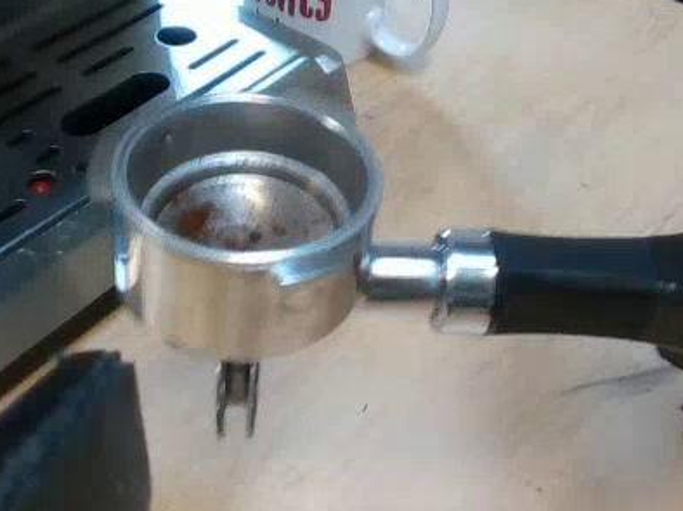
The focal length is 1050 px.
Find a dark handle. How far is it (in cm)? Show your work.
Location: (663, 291)
Opposite edges: (629, 239), (629, 338)
Span in the image = 338 - 239 = 99 px
Real span ≈ 2.5 cm
Distance from the camera = focal length · real span / span in the image = 1050 · 2.5 / 99 = 26.5 cm
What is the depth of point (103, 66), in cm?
47.0
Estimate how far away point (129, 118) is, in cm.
44.3
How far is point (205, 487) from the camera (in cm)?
37.4
